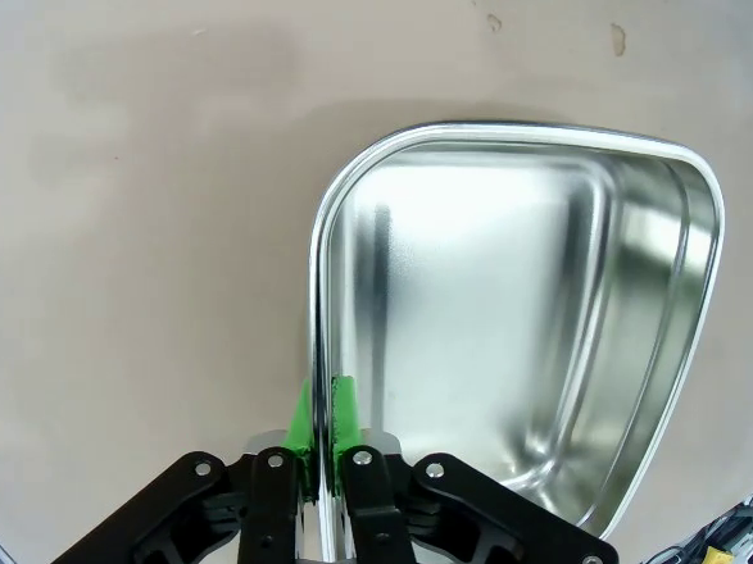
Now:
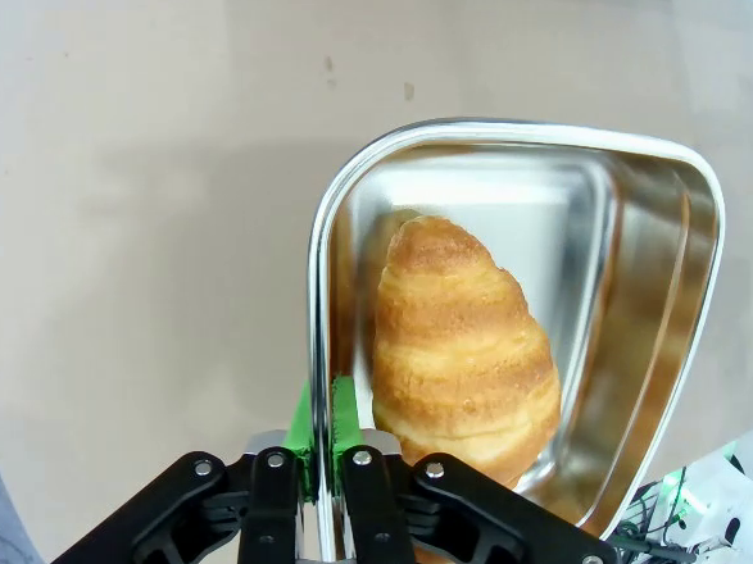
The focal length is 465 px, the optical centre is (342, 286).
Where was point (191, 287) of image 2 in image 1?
[268, 405]
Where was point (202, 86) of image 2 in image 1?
[234, 34]
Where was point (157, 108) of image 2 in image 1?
[145, 92]
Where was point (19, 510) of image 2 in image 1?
out of view
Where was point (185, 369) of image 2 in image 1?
hidden
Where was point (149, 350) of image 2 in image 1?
hidden
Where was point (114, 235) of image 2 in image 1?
[115, 339]
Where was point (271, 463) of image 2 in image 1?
on the gripper
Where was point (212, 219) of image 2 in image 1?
[291, 298]
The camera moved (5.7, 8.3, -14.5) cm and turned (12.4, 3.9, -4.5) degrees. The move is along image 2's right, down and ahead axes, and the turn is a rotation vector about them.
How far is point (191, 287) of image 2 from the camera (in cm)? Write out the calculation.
In image 1: (268, 405)
Lens distortion: small
Without the rotation = (268, 405) rotated by (-12.4, -3.9, 4.5) degrees = (213, 515)
Disparity in y = 515 − 287 = 228 px
Pixels from centre = 515 − 286 = 229 px
Depth = (focal length × move down − pixels from centre × move ahead) / disparity = (465 × 8.3 − 229 × (-14.5)) / 228 = (3859.5 − (-3320.5)) / 228 = 7180 / 228 = 31.5 cm
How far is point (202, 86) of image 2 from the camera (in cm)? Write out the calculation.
In image 1: (234, 34)
Lens distortion: too large to triangulate
Depth ≈ 28.4 cm
